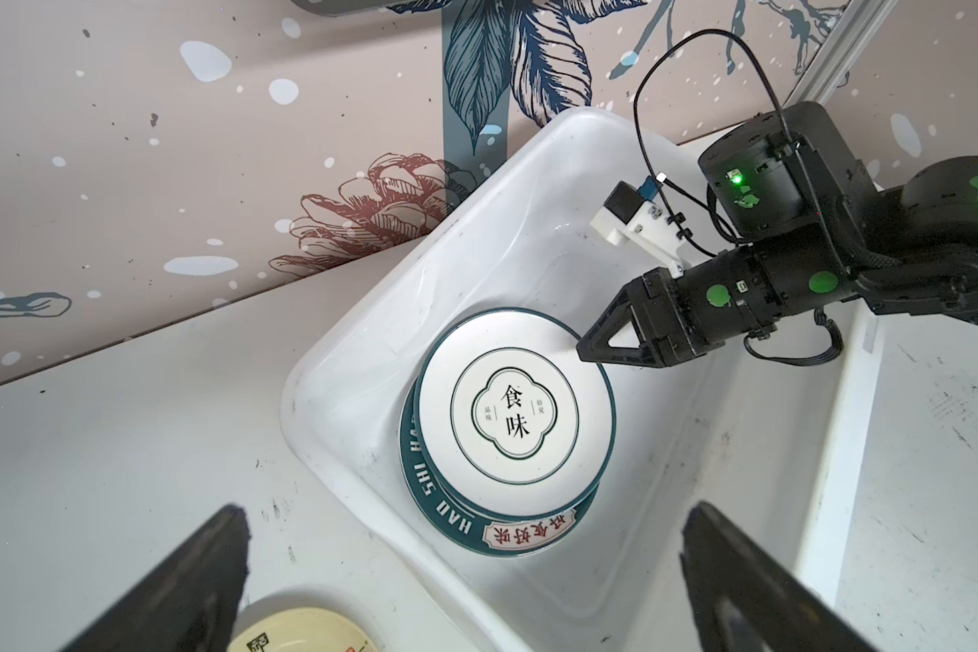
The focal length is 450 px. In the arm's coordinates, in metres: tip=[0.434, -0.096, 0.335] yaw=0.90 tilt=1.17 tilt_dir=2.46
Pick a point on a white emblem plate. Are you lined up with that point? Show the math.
White emblem plate: at (512, 410)
Spot straight below the gripper: (451, 614)
Error right in the image ≈ 0.056 m
Error up in the image ≈ 0.153 m
Image right, in the arm's axes = (cos(yaw), sin(yaw)) = (cos(0.90), sin(0.90)) = (0.622, 0.783)
Image up, in the arm's axes = (-sin(yaw), cos(yaw)) = (-0.783, 0.622)
Move = error right · image right + error up · image up = 0.056 · (0.622, 0.783) + 0.153 · (-0.783, 0.622) = (-0.085, 0.139) m
Goal = tip + move = (0.434, -0.096) + (-0.085, 0.139) = (0.349, 0.043) m
Distance to move = √((-0.085)² + 0.139²) = 0.163 m
Lined up (within 0.02 m)? 0.163 ≥ 0.02, so no
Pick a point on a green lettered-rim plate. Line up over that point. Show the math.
Green lettered-rim plate: at (450, 514)
Spot straight below the gripper: (451, 614)
Error right in the image ≈ 0.000 m
Error up in the image ≈ 0.070 m
Image right, in the arm's axes = (cos(yaw), sin(yaw)) = (cos(0.90), sin(0.90)) = (0.622, 0.783)
Image up, in the arm's axes = (-sin(yaw), cos(yaw)) = (-0.783, 0.622)
Move = error right · image right + error up · image up = 0.000 · (0.622, 0.783) + 0.070 · (-0.783, 0.622) = (-0.055, 0.044) m
Goal = tip + move = (0.434, -0.096) + (-0.055, 0.044) = (0.379, -0.052) m
Distance to move = √((-0.055)² + 0.044²) = 0.070 m
Lined up to begin with (within 0.02 m)? 0.070 ≥ 0.02, so no
